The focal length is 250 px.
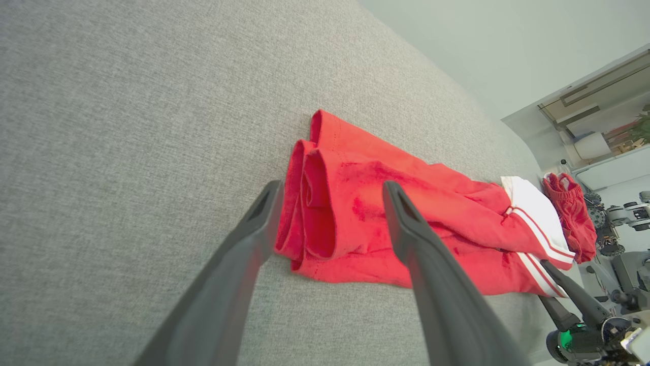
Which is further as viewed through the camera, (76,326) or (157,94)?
(157,94)

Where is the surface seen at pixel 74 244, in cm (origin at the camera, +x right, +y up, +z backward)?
(-11.4, -3.2, -10.6)

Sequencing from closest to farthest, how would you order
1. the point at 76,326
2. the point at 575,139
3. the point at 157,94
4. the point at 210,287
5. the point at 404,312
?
the point at 210,287
the point at 76,326
the point at 157,94
the point at 404,312
the point at 575,139

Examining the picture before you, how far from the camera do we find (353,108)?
228mm

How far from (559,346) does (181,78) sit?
1.595 feet

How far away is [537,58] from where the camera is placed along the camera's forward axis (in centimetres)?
70.3

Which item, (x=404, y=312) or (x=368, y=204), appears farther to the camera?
(x=404, y=312)

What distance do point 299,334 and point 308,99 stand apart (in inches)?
6.66

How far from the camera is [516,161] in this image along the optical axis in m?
0.474

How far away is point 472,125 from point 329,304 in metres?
0.362

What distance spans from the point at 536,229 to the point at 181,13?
407mm

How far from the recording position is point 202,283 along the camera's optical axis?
0.200 ft

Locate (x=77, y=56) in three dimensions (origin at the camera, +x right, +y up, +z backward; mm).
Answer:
(-133, 63, -125)

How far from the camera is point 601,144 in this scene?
9.243 ft

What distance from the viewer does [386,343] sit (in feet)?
0.620

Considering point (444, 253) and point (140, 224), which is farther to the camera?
point (140, 224)

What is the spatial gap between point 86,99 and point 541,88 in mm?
1089

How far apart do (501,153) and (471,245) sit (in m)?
0.274

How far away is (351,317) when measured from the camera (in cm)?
17.5

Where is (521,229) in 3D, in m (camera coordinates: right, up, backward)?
(0.218, -0.061, -0.269)

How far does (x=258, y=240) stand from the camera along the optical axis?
3.00 inches

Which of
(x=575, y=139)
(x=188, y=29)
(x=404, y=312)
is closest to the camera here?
(x=188, y=29)

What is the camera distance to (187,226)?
0.132 metres
